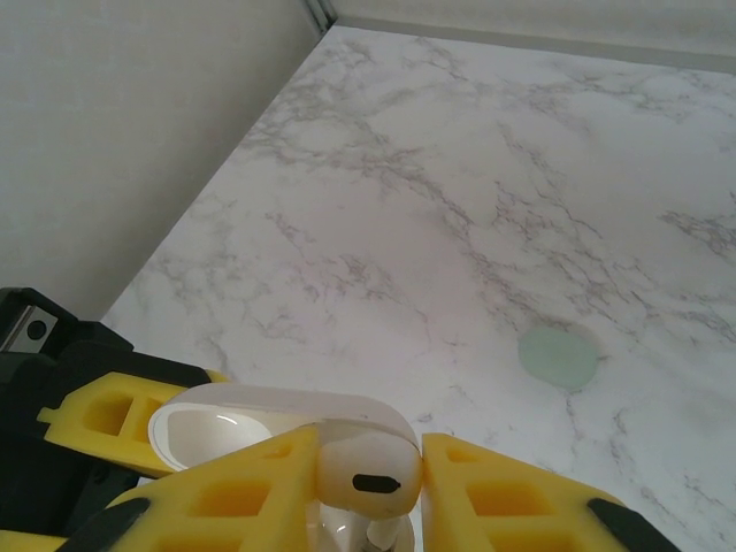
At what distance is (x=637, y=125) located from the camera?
0.441 meters

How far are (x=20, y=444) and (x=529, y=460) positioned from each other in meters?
0.335

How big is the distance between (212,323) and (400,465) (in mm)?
497

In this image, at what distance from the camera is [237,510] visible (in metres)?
0.071

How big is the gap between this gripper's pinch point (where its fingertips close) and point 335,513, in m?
0.018

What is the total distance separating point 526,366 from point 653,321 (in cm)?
10.7

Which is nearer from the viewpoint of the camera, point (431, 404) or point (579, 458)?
point (579, 458)

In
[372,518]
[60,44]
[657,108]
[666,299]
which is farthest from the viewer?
[60,44]

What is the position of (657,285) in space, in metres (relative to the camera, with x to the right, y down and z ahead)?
(0.239, 0.008, 0.371)

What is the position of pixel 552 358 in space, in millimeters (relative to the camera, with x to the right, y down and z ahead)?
(154, 70, 378)

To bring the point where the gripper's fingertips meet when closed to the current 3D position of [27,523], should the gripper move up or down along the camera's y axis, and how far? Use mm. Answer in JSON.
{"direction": "down", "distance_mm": 29}

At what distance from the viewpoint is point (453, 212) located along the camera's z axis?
18.87 inches

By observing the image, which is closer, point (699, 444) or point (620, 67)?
point (699, 444)

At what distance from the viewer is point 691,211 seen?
0.386 meters

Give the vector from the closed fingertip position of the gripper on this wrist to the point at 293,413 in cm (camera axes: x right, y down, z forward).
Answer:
(-1.7, -0.7, 0.1)

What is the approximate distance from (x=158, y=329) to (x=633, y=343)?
0.528m

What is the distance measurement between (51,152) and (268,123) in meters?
0.282

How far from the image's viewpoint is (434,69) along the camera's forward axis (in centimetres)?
58.8

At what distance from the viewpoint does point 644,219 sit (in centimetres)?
39.8

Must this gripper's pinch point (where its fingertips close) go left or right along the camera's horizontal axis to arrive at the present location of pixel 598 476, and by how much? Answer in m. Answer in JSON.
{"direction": "right", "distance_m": 0.168}

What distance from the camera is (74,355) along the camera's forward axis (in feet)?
0.385

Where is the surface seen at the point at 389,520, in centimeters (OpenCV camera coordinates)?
(0.4, 5.2, 9.5)

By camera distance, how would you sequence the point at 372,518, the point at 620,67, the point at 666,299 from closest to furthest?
the point at 372,518
the point at 666,299
the point at 620,67

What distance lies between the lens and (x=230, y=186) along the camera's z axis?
2.107 feet

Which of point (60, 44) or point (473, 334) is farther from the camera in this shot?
point (60, 44)

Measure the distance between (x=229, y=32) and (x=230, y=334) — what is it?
1.505 feet

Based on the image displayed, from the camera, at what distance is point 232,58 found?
0.689 metres
